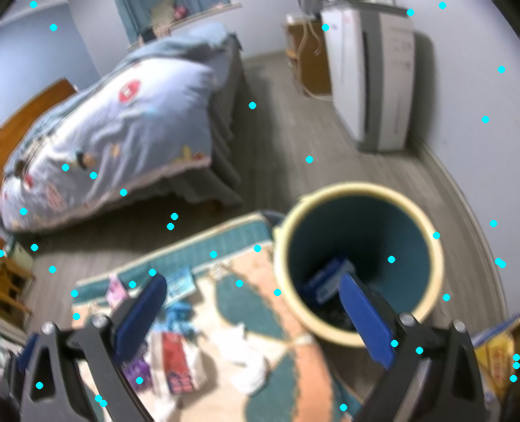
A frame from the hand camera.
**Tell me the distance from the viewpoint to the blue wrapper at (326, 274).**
Approximately 438 mm

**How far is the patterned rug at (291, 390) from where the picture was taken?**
Approximately 199 mm

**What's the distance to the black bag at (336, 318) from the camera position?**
Approximately 404 mm

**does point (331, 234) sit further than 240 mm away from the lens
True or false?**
True

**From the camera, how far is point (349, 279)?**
Approximately 98 mm

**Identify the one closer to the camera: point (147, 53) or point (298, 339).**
Point (298, 339)

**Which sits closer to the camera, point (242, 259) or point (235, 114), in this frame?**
Point (242, 259)

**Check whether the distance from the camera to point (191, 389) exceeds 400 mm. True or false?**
False

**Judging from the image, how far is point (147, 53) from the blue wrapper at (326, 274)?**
Approximately 835 mm

